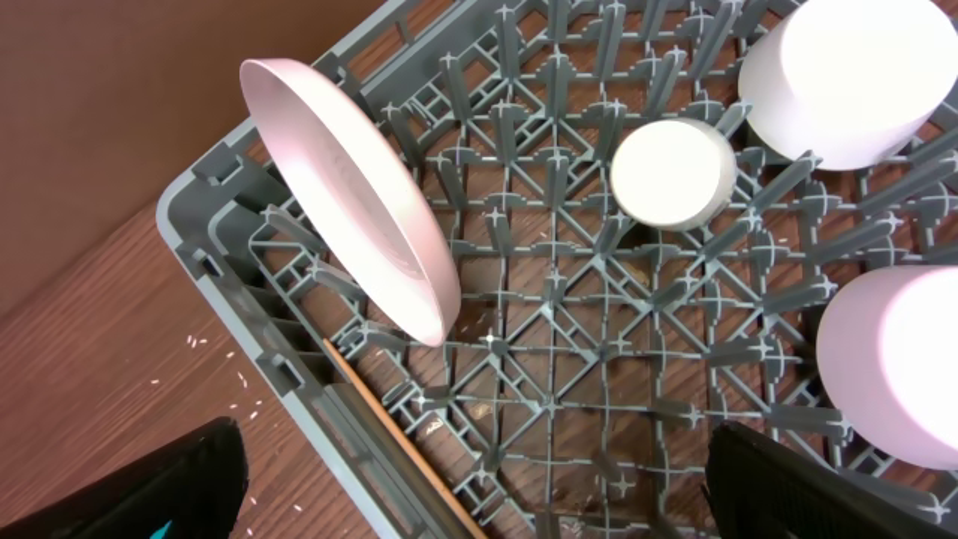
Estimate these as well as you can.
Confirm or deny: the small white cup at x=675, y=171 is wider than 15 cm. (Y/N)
N
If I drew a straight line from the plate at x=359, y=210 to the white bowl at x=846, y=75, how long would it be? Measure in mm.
308 mm or so.
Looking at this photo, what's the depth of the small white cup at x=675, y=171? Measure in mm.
Somewhere near 263 mm.
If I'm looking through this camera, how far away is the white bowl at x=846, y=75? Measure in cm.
Maybe 28.6 cm.
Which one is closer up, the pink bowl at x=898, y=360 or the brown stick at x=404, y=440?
The nearer one is the pink bowl.
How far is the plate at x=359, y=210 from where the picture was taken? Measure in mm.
I'd say 318 mm.
